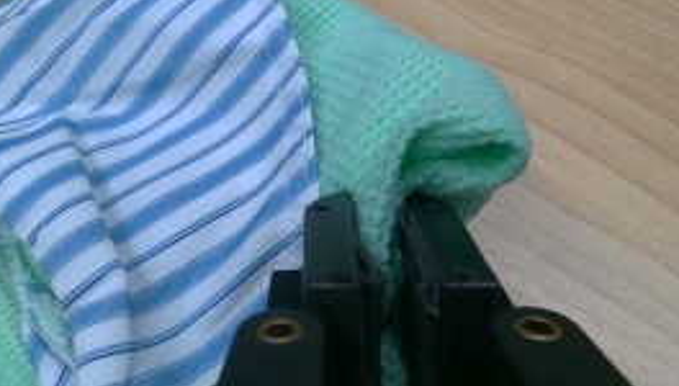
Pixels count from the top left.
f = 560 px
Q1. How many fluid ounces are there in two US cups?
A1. 16 fluid ounces

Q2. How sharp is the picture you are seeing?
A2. It is somewhat soft and low in resolution, but the main things can still be made out.

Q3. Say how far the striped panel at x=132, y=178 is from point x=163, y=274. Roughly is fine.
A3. The striped panel at x=132, y=178 and point x=163, y=274 sit about 26 millimetres from each other.

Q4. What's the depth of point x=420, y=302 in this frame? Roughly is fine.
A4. The camera is separated from point x=420, y=302 by 77 millimetres.

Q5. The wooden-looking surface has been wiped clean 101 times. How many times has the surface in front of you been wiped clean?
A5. It has been wiped clean 101 times.

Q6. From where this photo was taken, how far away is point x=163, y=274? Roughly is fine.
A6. Relative to the camera, point x=163, y=274 sits at a depth of 107 millimetres.

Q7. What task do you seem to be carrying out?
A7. You seem to be pinching a piece of cloth, perhaps to fold or move it.

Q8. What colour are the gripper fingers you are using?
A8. Black

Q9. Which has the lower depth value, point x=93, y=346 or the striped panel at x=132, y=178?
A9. Comparing how far point x=93, y=346 and the striped panel at x=132, y=178 are from the camera, the nearer is point x=93, y=346.

